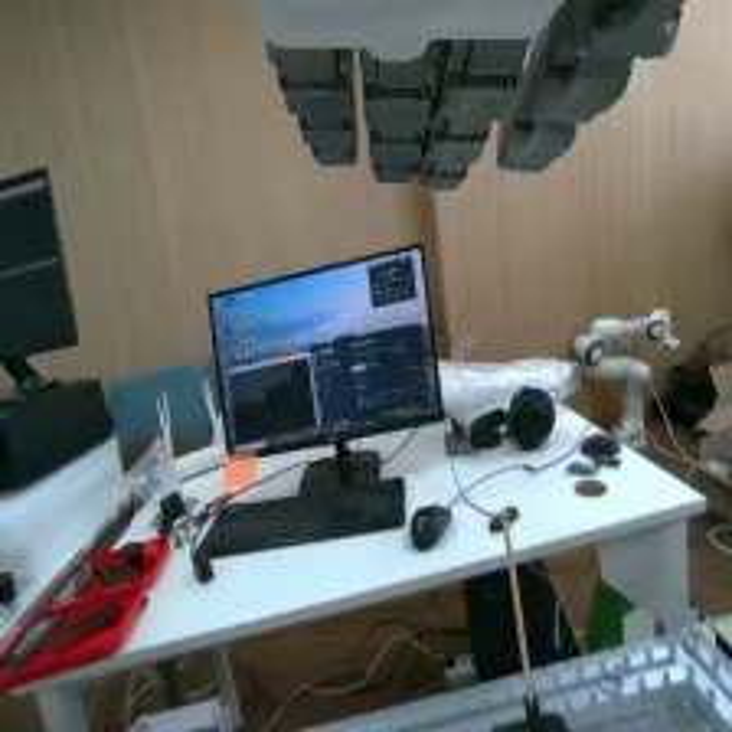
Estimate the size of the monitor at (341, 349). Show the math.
Real size ≈ 52.7 cm
Edge pixels: (216, 367), (433, 336)
Size in pixels = sqrt((433 - 216)^2 + (367 - 336)^2) = 219 px
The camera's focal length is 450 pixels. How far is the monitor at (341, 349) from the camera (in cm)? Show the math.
Depth = focal length * real size / size in pixels = 450 * 52.7 / 219 = 108.3 cm
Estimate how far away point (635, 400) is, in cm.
250.3
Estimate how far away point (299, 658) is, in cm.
170.1
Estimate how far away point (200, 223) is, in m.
2.562
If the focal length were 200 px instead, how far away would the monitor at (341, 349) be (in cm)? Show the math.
Depth = focal length * real size / size in pixels = 200 * 52.7 / 219 = 48.1 cm
